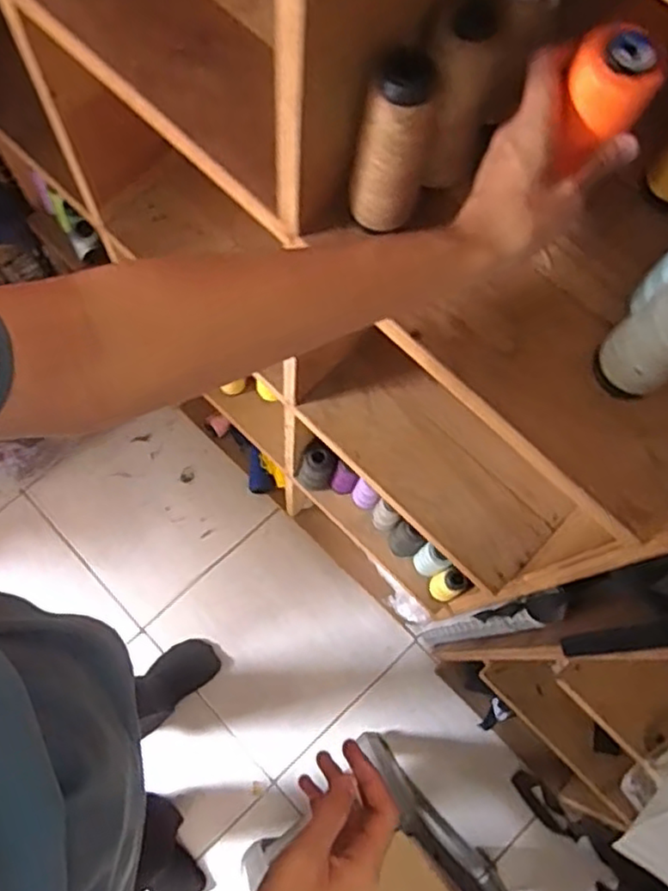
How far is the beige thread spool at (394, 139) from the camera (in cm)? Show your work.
Endpoints: (411, 47), (374, 233)
True size ≈ 12.2 cm
Size in the image = sqrt((411 - 374)^2 + (233 - 47)^2) = 190 px
Focal length ≈ 660 px
Distance = focal length * true size / size in the image = 660 * 12.2 / 190 = 42.4 cm
